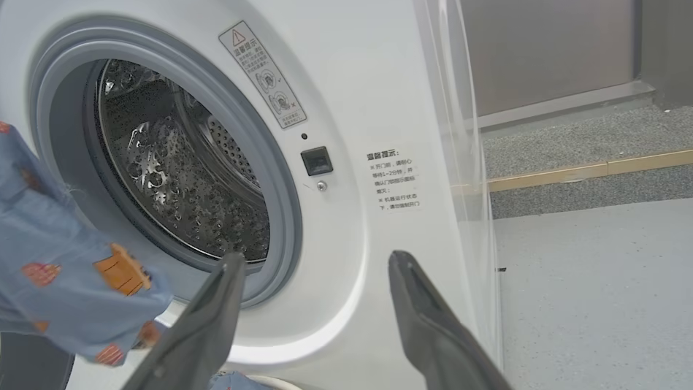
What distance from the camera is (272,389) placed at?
45.7cm

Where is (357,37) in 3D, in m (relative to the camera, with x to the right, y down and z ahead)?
(0.006, -0.098, 0.228)

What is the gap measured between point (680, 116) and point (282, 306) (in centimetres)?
108.2

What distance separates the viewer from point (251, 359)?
0.47 metres

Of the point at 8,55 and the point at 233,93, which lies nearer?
the point at 233,93

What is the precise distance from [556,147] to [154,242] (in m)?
0.97

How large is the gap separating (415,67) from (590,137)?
3.108 ft

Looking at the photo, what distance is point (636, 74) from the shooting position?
1.02m

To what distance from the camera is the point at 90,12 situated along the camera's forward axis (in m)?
0.29

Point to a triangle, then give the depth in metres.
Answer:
(239,39), 0.265 metres

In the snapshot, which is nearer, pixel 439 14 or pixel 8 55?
pixel 439 14

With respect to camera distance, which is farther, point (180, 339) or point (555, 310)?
point (555, 310)

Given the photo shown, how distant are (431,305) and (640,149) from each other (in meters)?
1.02

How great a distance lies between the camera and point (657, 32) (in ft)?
3.07

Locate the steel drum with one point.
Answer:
(180,161)

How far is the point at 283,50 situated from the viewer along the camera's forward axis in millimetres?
251

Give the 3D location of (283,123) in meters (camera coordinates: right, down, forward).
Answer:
(-0.052, -0.058, 0.292)

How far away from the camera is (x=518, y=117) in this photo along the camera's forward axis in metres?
1.10

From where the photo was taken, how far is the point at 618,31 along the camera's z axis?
0.98 metres
